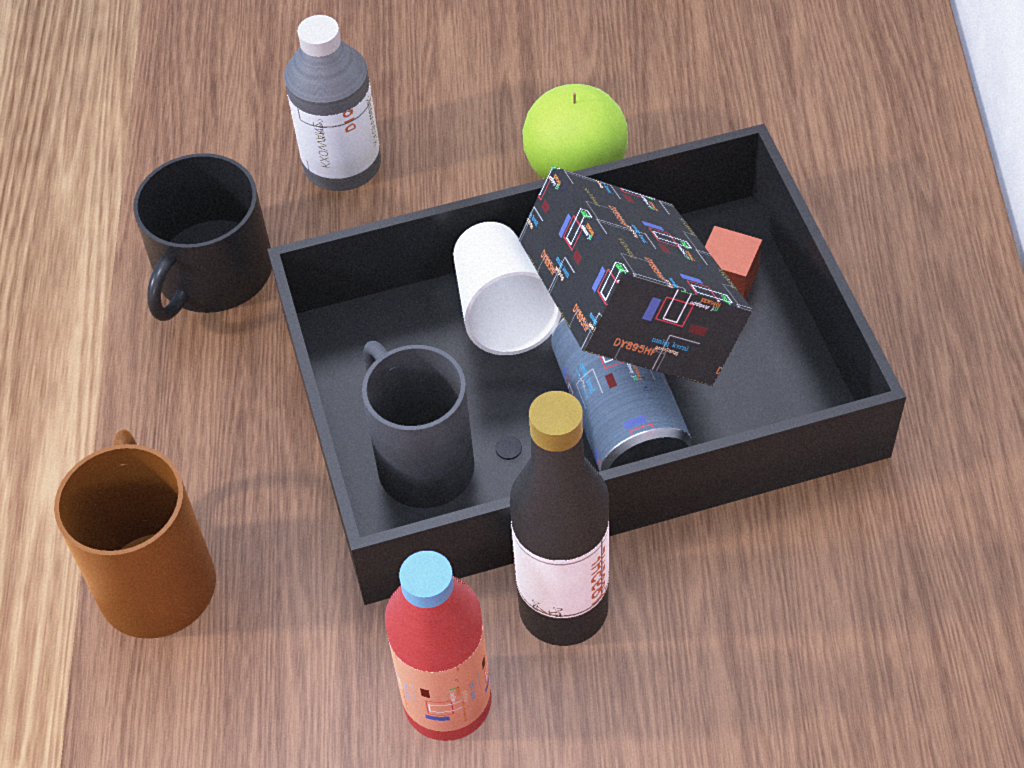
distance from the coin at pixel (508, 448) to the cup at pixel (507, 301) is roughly 0.1 meters
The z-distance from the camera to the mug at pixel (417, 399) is 1.2 meters.
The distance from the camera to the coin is 1.2 meters.
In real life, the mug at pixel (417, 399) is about 0.1 meters long.
